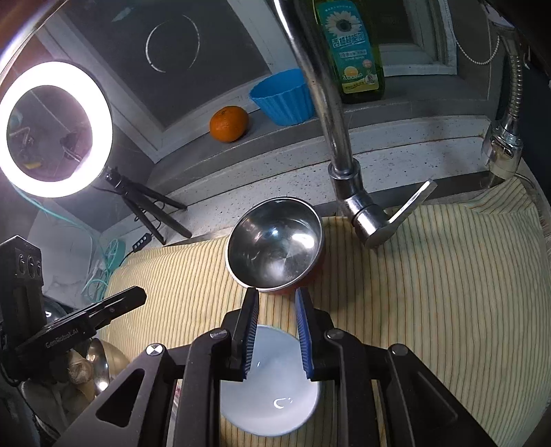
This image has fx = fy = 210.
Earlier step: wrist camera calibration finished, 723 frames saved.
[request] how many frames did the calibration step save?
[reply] It saved 723 frames.
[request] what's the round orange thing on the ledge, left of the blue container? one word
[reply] Orange
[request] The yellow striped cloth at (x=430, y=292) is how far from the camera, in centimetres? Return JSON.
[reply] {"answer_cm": 17.7}
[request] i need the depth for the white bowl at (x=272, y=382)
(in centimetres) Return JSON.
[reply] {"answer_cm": 18.2}
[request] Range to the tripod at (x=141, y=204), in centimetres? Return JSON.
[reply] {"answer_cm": 33.2}
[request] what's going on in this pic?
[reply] A wrist camera looks past black gripper fingers at a metal bowl and a white bowl on a striped cloth, with chrome fixtures and a window ledge behind.
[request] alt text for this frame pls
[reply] A black gripper reaches over bowls on a striped cloth beside a window ledge.
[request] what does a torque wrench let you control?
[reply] How tightly a fastener is turned
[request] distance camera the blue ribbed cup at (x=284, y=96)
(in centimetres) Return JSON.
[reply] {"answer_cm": 25.3}
